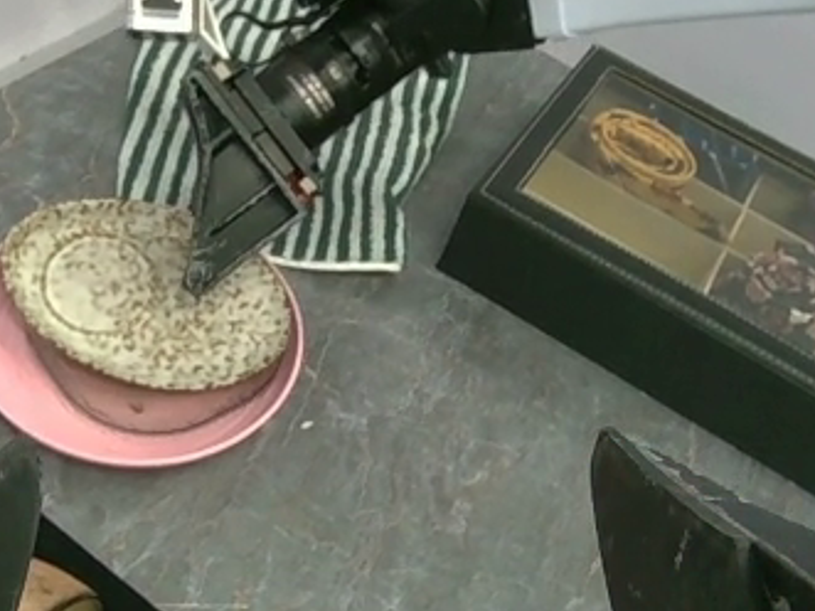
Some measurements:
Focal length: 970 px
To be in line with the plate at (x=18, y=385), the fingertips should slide 16.8 centimeters to the left.
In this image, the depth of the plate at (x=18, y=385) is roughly 53.6 centimeters.
